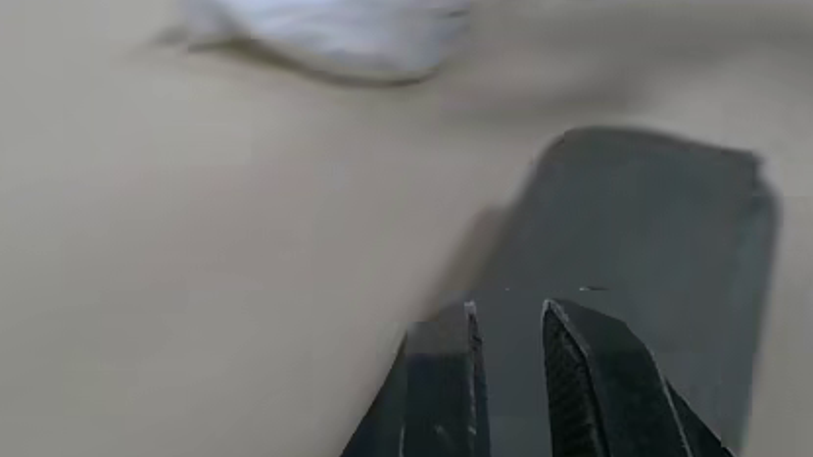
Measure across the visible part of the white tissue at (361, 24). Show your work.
True span ≈ 10.0 cm
Edge pixels: (187, 39), (468, 15)
Span in pixels = sqrt((468 - 187)^2 + (39 - 15)^2) = 282 px
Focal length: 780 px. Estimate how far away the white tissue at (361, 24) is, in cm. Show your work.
Depth = focal length * true span / span in pixels = 780 * 10.0 / 282 = 27.7 cm
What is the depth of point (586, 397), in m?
0.073
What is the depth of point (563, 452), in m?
0.082
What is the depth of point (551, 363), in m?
0.090
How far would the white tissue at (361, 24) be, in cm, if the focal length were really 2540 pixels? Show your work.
Depth = focal length * true span / span in pixels = 2540 * 10.0 / 282 = 90.1 cm
